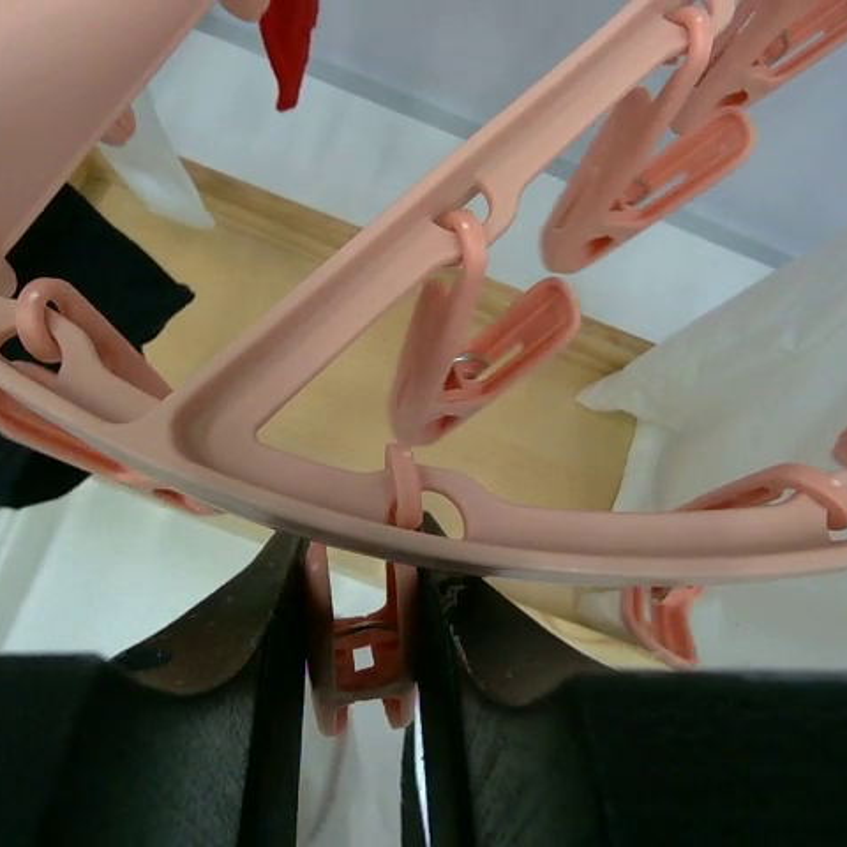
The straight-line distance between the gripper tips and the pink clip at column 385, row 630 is 29 mm.
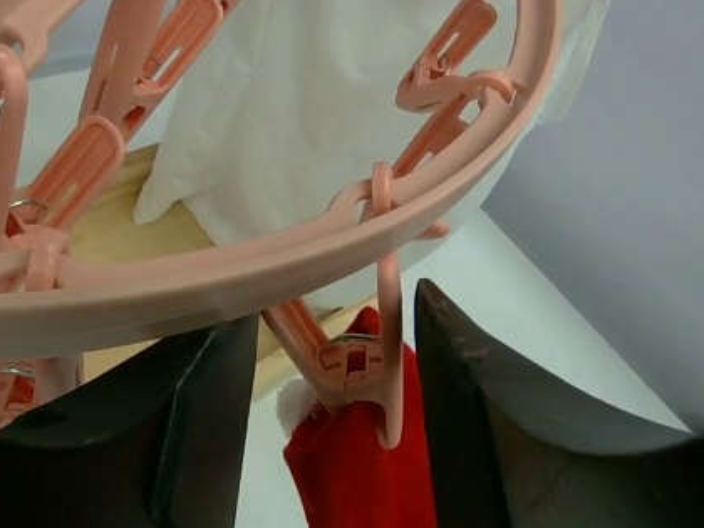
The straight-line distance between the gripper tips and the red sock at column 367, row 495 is 43 mm.
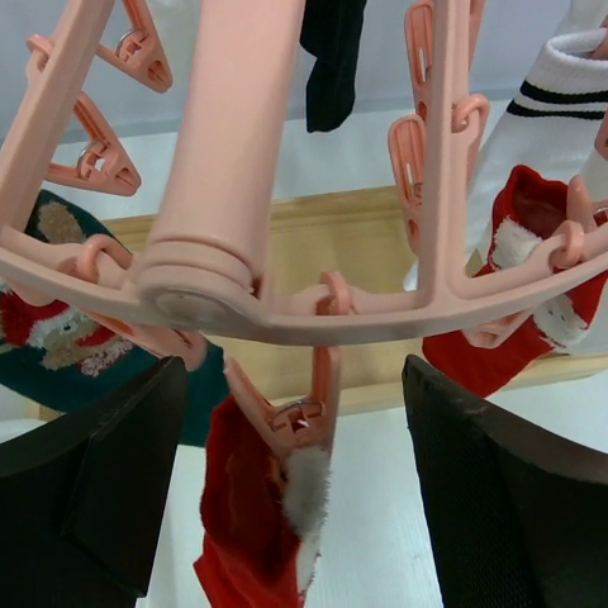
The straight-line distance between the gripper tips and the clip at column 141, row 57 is 154 mm.
